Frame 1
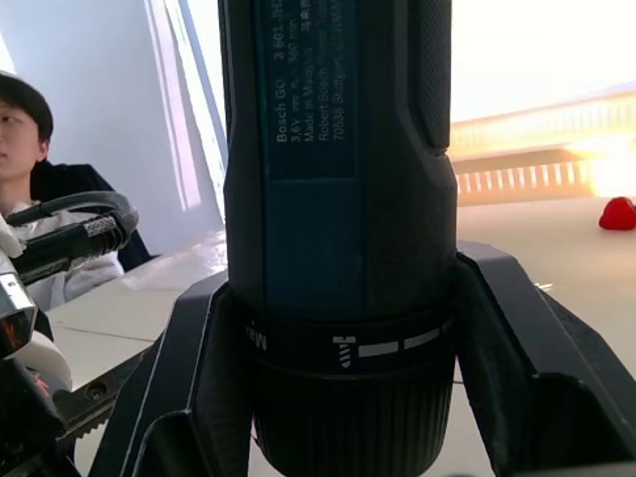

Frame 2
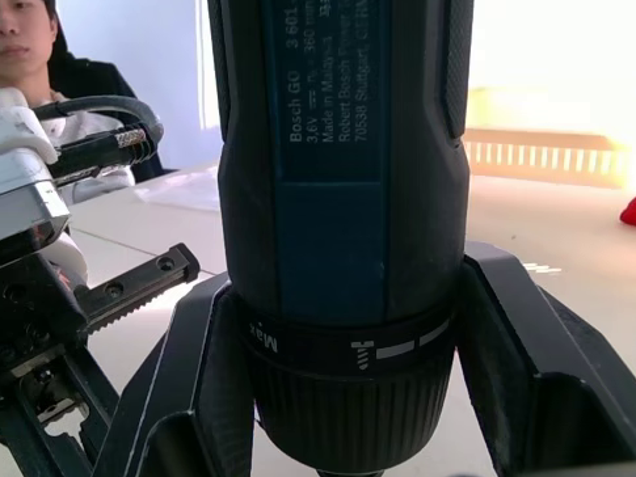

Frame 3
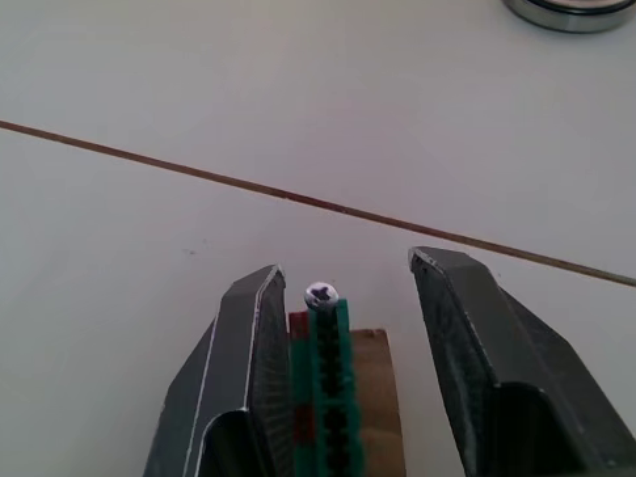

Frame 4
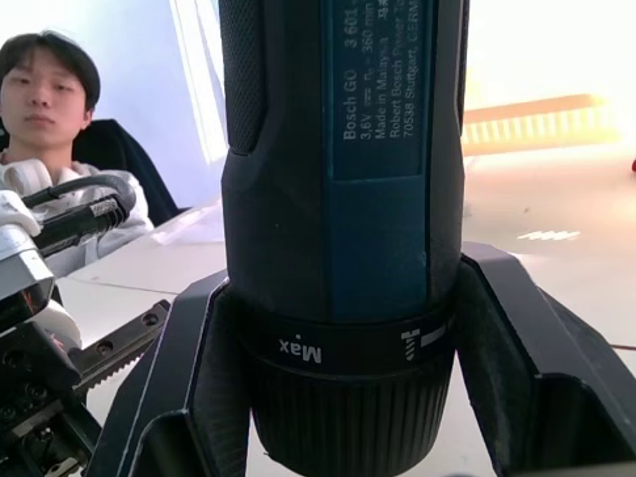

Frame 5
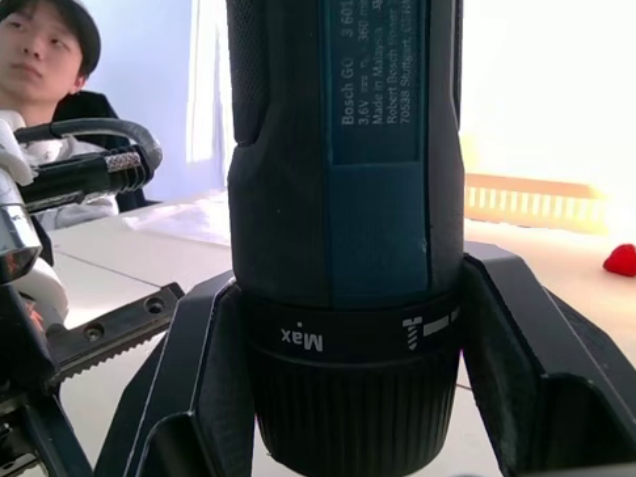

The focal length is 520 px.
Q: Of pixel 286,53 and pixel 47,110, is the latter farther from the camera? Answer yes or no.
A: Yes.
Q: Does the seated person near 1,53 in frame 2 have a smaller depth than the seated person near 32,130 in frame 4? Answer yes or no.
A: Yes.
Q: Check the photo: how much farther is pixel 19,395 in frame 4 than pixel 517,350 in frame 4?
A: 7.7 cm.
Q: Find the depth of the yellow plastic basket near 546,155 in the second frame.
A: 51.8 cm.
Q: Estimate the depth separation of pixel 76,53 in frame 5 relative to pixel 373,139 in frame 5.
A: 91.8 cm.
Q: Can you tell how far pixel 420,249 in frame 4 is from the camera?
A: 7.2 cm.
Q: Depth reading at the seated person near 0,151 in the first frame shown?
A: 89.6 cm.
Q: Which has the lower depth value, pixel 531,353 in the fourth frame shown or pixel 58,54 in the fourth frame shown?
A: Pixel 531,353 in the fourth frame shown.
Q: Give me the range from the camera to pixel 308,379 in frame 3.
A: 10.0 cm.
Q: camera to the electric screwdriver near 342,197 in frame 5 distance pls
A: 6.9 cm.
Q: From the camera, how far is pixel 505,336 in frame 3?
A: 6.9 cm.
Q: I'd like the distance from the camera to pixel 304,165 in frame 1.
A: 7.0 cm.
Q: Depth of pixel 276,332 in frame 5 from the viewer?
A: 7.8 cm.
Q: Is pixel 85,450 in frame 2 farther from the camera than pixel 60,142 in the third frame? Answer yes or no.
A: No.
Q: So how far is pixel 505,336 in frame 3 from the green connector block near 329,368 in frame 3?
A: 3.8 cm.
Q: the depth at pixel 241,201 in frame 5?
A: 7.6 cm.
